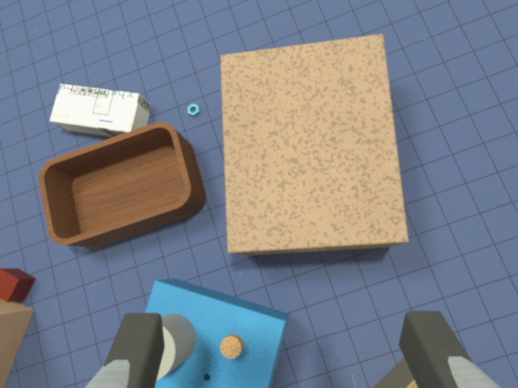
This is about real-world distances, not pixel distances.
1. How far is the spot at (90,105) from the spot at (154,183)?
9 cm.
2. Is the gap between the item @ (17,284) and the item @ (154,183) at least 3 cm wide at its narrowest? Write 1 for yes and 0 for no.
1
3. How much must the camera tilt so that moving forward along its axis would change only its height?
13°.
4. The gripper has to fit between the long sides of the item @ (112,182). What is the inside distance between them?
6 cm.
